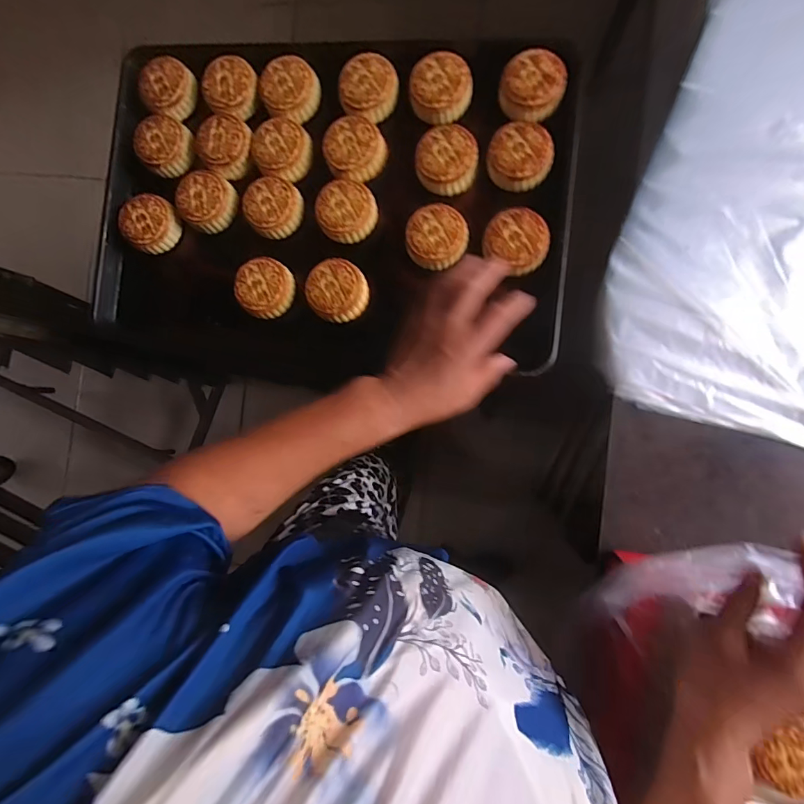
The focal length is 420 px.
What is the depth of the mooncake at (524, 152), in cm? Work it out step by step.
Edge pixels: (520, 121), (520, 192)
Actual size ≈ 8.5 cm
Size in the image = 192 - 121 = 71 px
Distance from the camera = focal length × actual size / size in the image = 420 × 8.5 / 71 = 50.3 cm
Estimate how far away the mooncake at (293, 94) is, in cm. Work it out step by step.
Edge pixels: (296, 55), (296, 123)
Actual size ≈ 8.8 cm
Size in the image = 123 - 55 = 68 px
Distance from the camera = focal length × actual size / size in the image = 420 × 8.8 / 68 = 54.4 cm
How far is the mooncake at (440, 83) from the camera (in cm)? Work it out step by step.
Edge pixels: (439, 50), (439, 125)
Actual size ≈ 9.1 cm
Size in the image = 125 - 50 = 75 px
Distance from the camera = focal length × actual size / size in the image = 420 × 9.1 / 75 = 51.0 cm
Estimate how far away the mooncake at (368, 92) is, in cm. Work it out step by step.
Edge pixels: (374, 52), (374, 124)
Actual size ≈ 9.0 cm
Size in the image = 124 - 52 = 72 px
Distance from the camera = focal length × actual size / size in the image = 420 × 9.0 / 72 = 52.5 cm
